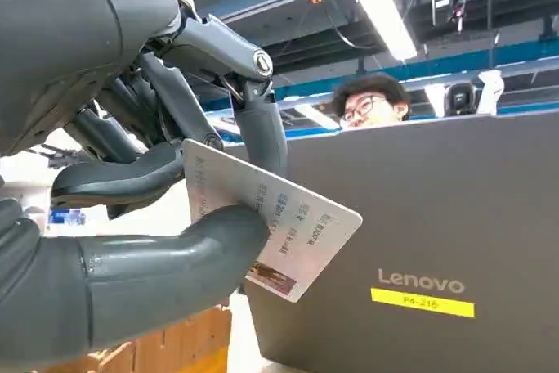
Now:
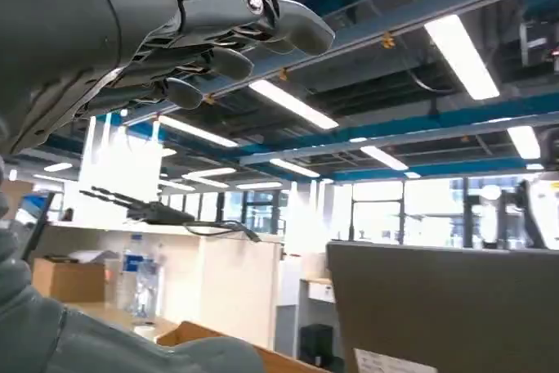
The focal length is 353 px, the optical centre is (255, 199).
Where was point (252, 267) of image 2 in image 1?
[173, 205]
